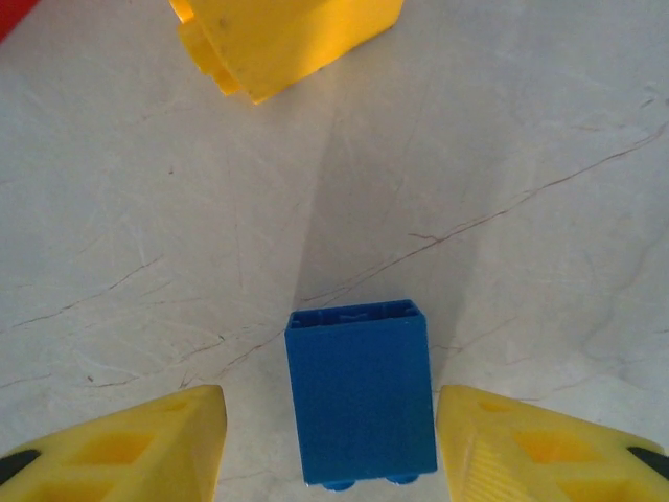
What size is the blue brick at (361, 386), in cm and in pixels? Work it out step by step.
True size ≈ 4.0 cm
Opposite edges: (353, 305), (370, 478)
Size in pixels = √((370 - 353)² + (478 - 305)²) = 174 px
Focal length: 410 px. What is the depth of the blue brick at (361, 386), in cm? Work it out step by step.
Depth = focal length · true size / size in pixels = 410 · 4.0 / 174 = 9.4 cm
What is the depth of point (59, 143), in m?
0.100
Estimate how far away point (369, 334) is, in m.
0.090
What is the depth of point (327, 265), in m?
0.104
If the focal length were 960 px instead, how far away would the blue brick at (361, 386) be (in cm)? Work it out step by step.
Depth = focal length · true size / size in pixels = 960 · 4.0 / 174 = 22.1 cm
